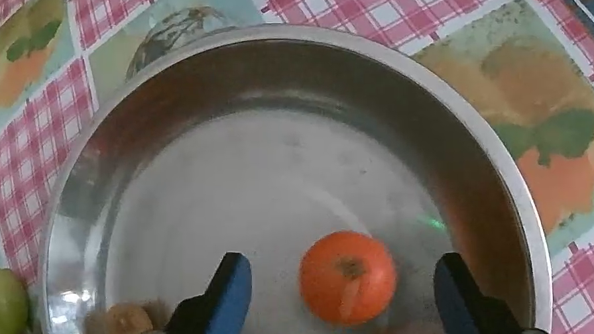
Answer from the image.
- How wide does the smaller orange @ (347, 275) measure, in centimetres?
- 3.7 centimetres
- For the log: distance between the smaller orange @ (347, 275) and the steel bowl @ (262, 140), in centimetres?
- 8.1 centimetres
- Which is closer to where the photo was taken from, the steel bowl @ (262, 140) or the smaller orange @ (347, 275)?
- the smaller orange
